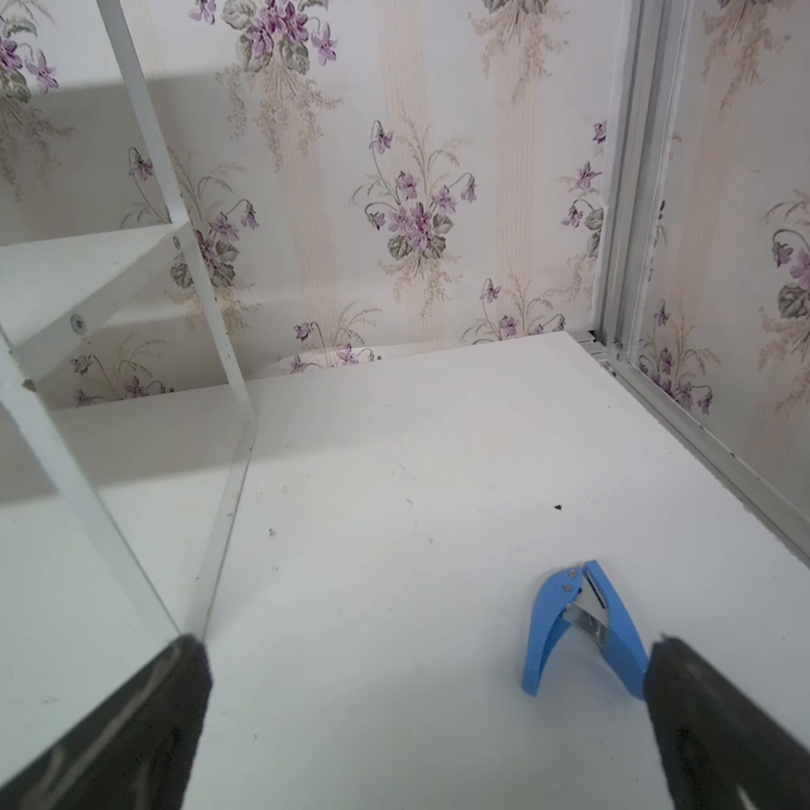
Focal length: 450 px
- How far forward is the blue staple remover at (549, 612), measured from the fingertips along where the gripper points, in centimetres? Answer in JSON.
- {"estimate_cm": 9.0}
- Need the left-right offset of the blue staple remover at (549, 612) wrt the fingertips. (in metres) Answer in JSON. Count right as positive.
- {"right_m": 0.061}
